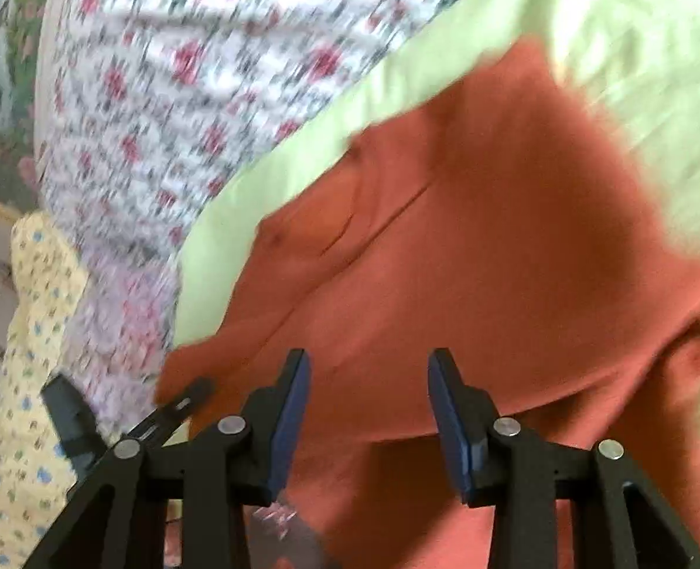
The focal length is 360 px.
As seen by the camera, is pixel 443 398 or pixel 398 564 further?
pixel 398 564

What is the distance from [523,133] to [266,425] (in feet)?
0.65

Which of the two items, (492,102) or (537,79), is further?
(492,102)

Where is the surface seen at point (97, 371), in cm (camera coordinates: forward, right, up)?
(56.7, -49.4, -17.4)

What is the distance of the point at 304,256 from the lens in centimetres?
33.9

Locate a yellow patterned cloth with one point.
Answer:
[20, 406]

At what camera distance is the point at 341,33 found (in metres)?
0.27

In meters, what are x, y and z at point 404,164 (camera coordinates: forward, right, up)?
(0.259, 0.040, 0.089)

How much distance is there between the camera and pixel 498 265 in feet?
0.61

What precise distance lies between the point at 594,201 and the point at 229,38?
32.3 cm

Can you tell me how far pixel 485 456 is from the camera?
7.2cm

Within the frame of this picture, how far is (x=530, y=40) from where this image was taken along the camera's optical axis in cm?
18.1

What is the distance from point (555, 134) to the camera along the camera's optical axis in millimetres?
158

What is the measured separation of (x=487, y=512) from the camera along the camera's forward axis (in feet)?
0.42

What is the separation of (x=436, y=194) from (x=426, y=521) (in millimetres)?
202

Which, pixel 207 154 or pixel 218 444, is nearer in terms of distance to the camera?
pixel 218 444

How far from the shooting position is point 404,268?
246 mm

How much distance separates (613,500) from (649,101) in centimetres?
19.5
